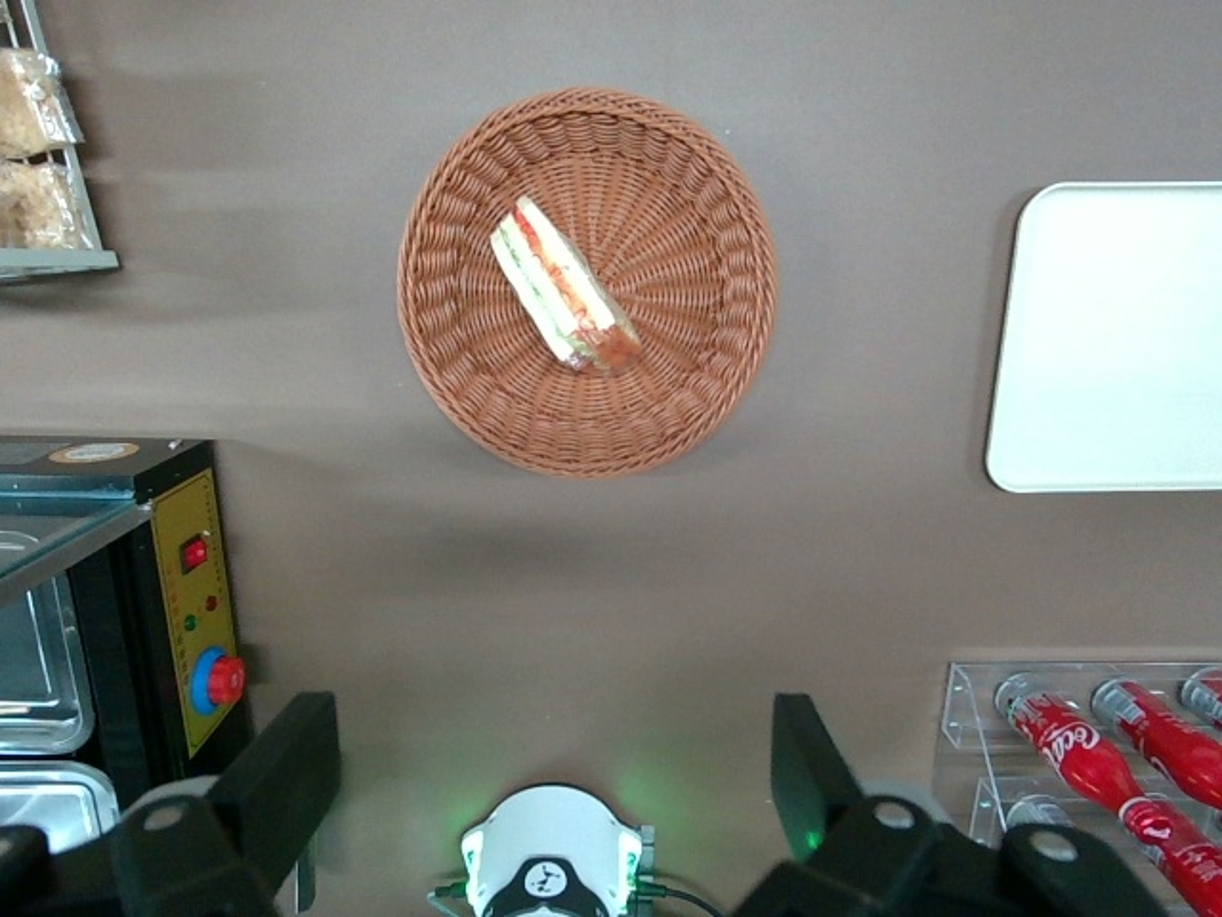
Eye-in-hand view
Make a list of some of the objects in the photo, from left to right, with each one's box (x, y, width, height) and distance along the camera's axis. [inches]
round wicker basket: [399, 88, 378, 390], 23.4 in
wrapped sandwich: [491, 195, 151, 176], 20.3 in
white rectangular tray: [987, 181, 235, 312], 25.5 in
red soda bottle: [995, 672, 149, 151], 24.1 in
red soda bottle: [1092, 678, 130, 130], 24.8 in

